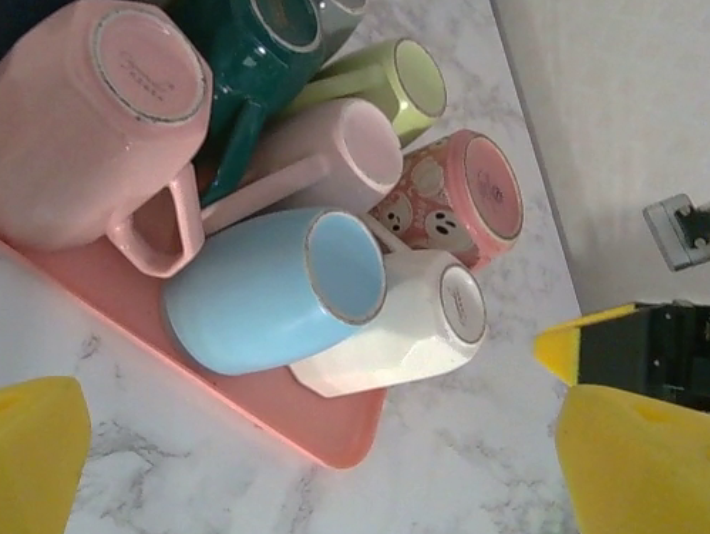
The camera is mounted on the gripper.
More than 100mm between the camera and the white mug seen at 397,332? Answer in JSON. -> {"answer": true}
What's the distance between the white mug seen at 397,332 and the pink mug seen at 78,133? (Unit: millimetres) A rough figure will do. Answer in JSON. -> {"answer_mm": 185}
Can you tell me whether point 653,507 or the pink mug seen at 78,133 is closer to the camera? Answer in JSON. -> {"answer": "point 653,507"}
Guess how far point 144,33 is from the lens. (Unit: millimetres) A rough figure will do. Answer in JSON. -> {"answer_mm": 197}
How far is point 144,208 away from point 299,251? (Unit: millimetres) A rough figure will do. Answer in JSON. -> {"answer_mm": 111}
